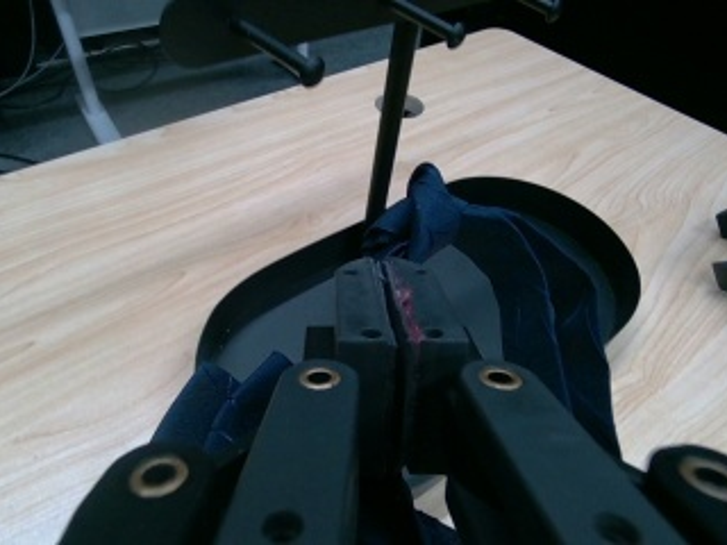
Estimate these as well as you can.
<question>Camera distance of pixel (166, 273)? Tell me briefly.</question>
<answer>Maybe 325 mm.</answer>
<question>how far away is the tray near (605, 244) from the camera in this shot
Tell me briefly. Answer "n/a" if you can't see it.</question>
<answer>356 mm from the camera.</answer>
